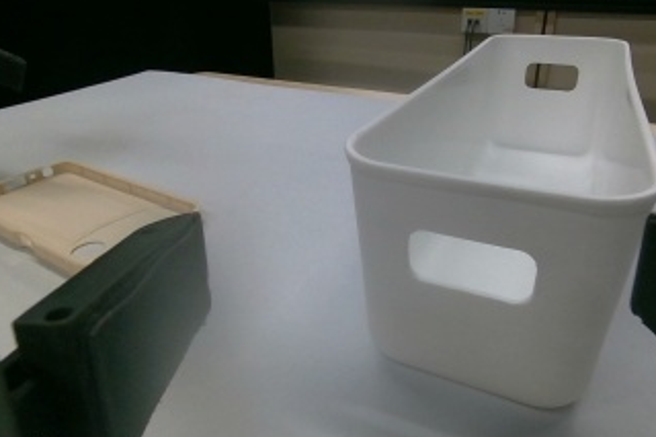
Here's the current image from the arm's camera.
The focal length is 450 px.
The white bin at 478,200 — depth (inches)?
It's roughly 5.0 inches from the lens.

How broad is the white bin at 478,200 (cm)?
I'd say 9.1 centimeters.

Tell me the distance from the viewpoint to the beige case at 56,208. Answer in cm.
That's 31.1 centimeters.

